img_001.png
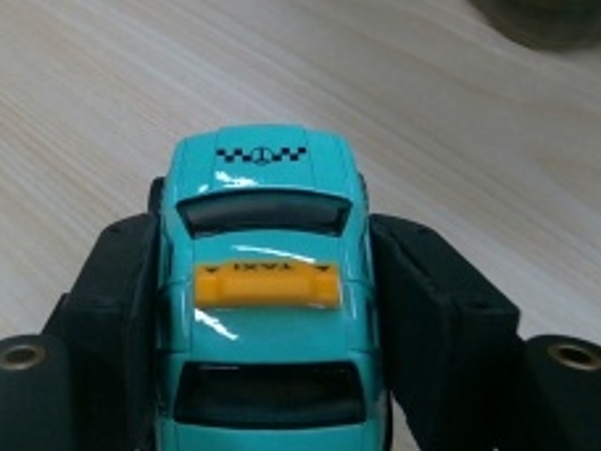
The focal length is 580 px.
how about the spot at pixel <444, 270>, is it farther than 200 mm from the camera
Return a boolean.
false
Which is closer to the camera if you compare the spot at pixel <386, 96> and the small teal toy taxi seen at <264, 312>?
Should be the small teal toy taxi seen at <264, 312>.
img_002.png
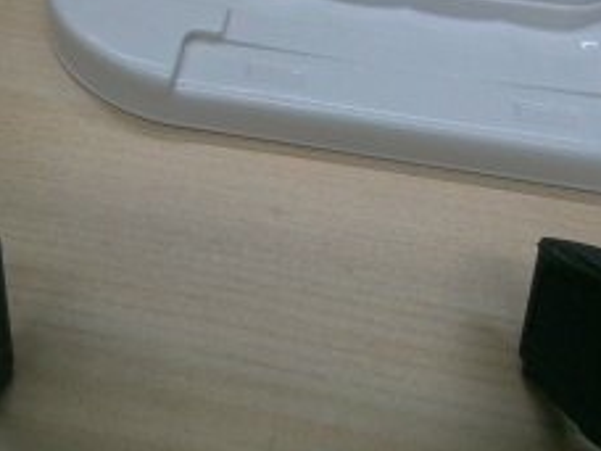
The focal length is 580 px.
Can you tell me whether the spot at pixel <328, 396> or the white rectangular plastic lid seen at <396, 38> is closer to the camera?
Going with the spot at pixel <328, 396>.
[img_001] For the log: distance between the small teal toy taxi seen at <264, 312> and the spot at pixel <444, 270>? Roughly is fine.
approx 25 mm
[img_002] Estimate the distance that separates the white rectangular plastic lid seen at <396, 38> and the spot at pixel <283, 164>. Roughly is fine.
Close to 39 mm.
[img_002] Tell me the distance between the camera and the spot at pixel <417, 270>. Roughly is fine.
It's 111 mm away.
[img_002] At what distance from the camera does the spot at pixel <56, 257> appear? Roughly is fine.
103 mm, roughly.
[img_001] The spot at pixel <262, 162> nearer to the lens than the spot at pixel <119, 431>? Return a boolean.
false
